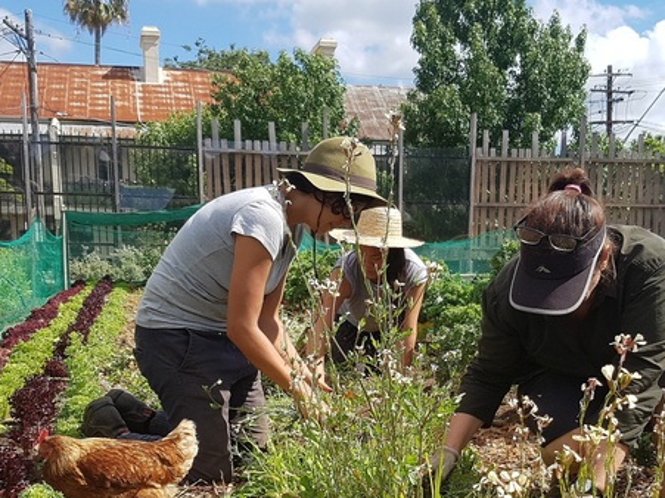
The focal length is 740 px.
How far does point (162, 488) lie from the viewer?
2.77 metres

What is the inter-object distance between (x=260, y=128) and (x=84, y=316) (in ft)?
38.2

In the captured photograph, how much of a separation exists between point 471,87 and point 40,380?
16137 mm

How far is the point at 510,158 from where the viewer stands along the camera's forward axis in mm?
12594

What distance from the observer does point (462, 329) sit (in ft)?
14.9

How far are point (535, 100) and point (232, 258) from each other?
58.2 ft

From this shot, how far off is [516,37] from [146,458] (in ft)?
60.8

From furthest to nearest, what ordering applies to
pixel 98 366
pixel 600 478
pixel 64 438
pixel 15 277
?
pixel 15 277, pixel 98 366, pixel 64 438, pixel 600 478

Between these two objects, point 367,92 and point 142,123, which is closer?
point 142,123

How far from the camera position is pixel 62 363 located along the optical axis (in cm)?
507

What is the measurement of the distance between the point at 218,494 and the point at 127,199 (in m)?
10.3

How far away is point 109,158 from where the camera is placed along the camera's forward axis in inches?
517

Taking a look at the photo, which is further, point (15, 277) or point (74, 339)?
point (15, 277)

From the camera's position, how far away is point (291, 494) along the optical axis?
6.88ft

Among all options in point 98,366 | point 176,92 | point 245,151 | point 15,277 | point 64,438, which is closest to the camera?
point 64,438

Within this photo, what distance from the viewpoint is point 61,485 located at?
2778mm

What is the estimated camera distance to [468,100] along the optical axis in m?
19.0

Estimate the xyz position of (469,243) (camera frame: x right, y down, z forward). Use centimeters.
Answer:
(190, -7, 1012)

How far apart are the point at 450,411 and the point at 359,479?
3.45 feet

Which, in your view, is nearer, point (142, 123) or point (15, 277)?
point (15, 277)

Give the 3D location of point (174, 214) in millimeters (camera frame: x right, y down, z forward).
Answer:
(-2122, -467, 10251)

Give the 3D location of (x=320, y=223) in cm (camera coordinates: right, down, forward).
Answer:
(-5, -11, 313)

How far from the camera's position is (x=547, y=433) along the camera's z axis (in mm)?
2645
